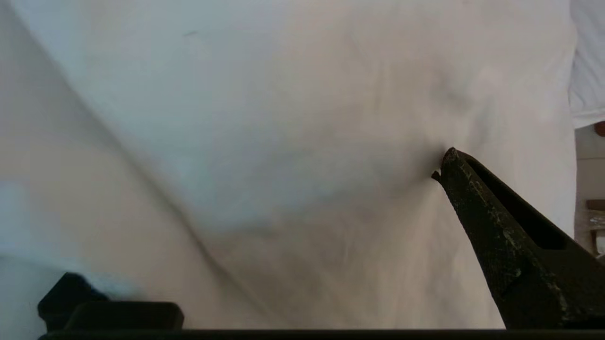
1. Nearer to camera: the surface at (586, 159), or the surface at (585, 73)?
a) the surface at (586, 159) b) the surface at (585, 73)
b
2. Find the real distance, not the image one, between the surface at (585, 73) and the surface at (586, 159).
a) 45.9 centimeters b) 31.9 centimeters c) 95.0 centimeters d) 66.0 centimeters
a
